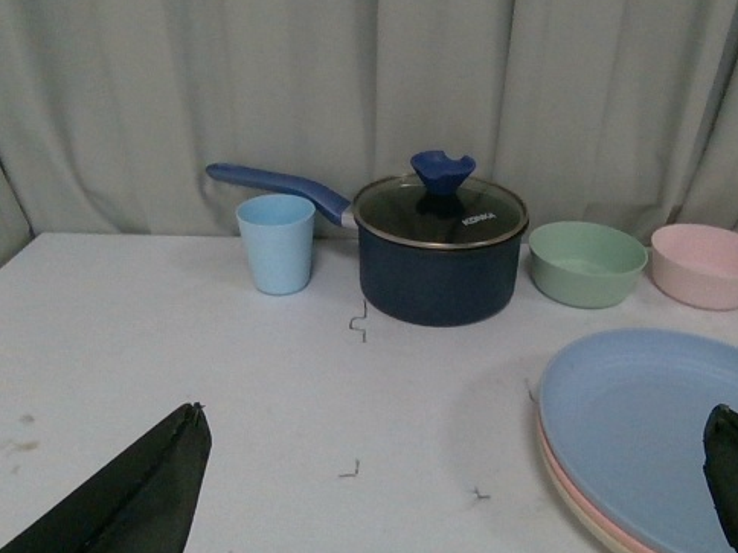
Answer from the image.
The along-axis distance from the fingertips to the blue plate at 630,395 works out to 11 inches.
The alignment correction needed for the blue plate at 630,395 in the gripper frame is 7 inches right and 10 inches down.
